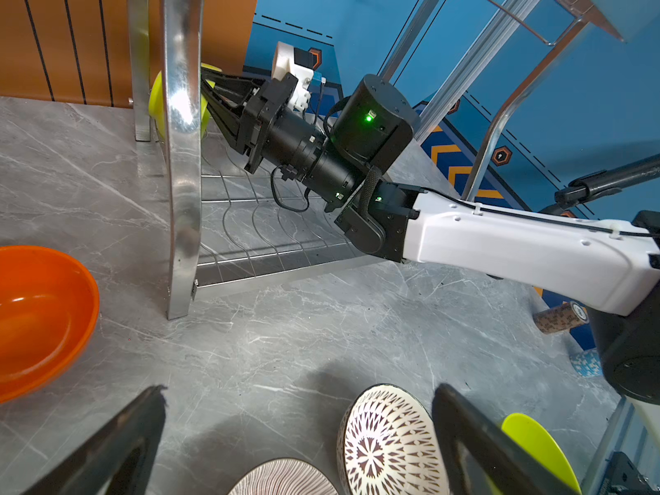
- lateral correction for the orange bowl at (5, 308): left
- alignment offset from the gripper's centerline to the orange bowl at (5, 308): left 23.6 cm, down 5.6 cm
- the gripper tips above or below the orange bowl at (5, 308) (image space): below
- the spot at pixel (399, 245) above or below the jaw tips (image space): above
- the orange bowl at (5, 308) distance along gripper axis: 11.3 cm
